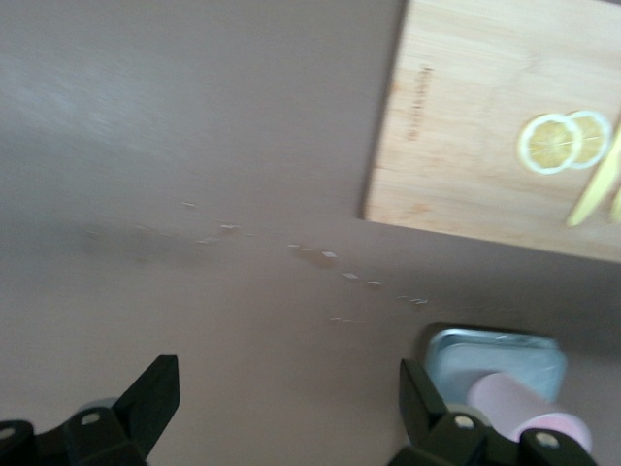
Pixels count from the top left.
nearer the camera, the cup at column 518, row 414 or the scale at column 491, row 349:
The cup.
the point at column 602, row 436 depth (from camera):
48.3 centimeters.
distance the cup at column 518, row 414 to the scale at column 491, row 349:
7.6 centimeters.
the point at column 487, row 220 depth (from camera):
39.1 centimeters.
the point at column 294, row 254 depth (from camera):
39.8 centimeters.
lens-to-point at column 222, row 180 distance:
37.5 centimeters.
